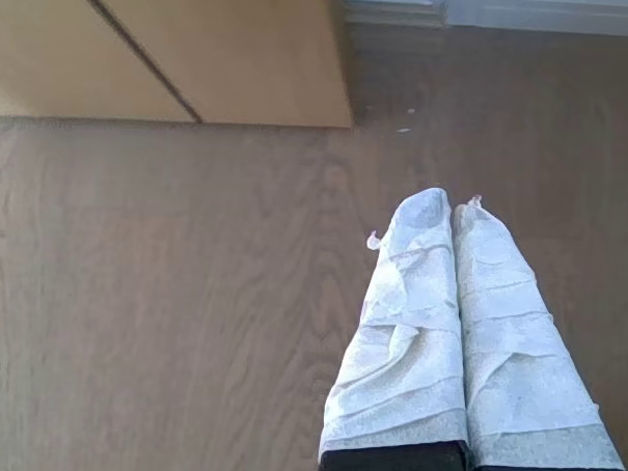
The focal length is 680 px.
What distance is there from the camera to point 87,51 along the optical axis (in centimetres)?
55.7

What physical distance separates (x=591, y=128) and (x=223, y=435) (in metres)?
0.487

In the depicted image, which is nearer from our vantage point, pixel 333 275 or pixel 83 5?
pixel 83 5

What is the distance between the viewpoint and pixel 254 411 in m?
0.673

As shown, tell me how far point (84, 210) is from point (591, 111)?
0.536m

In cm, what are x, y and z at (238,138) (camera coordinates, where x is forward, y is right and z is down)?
(72.3, -7.7, -10.1)

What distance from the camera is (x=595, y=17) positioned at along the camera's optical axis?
674 mm

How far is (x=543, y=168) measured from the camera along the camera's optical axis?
2.241 ft

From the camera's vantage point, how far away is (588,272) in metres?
0.661

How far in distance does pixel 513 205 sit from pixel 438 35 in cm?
19.1

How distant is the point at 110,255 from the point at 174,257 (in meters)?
0.066

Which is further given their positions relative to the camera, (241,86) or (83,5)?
(241,86)

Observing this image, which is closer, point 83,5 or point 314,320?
point 83,5

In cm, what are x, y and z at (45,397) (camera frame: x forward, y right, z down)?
(69.8, -26.5, 16.2)

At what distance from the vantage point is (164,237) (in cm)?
71.2

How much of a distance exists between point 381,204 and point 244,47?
23.8 cm

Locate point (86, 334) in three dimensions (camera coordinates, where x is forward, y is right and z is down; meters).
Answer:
(0.703, -0.226, 0.100)

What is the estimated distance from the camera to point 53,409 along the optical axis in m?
0.696

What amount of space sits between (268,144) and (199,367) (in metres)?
0.238

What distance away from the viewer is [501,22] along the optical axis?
70.2 cm

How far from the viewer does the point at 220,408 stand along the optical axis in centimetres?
67.7
